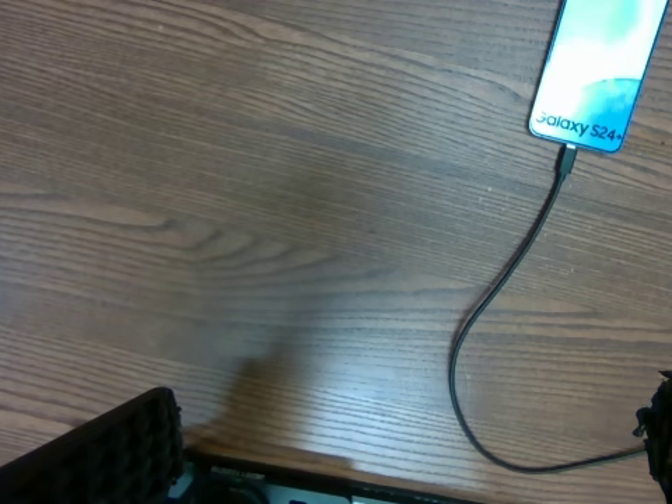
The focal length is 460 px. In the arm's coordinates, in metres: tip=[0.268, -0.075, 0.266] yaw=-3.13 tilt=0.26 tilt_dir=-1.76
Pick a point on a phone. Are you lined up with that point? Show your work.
Phone: at (606, 28)
Going straight down, the gripper lands at: (382, 226)
Gap right in the picture ≈ 0.164 m
Gap up in the picture ≈ 0.150 m
Picture right, in the arm's axes = (cos(yaw), sin(yaw)) = (cos(-3.13), sin(-3.13)) = (-1.000, -0.012)
Picture up, in the arm's axes = (-sin(yaw), cos(yaw)) = (0.012, -1.000)
Move = gap right · picture right + gap up · picture up = 0.164 · (-1.000, -0.012) + 0.150 · (0.012, -1.000) = (-0.162, -0.152) m
Target = tip + move = (0.268, -0.075) + (-0.162, -0.152) = (0.106, -0.227) m
Distance to move = √((-0.162)² + (-0.152)²) = 0.222 m
Lined up (within 0.02 m)? 0.222 ≥ 0.02, so no
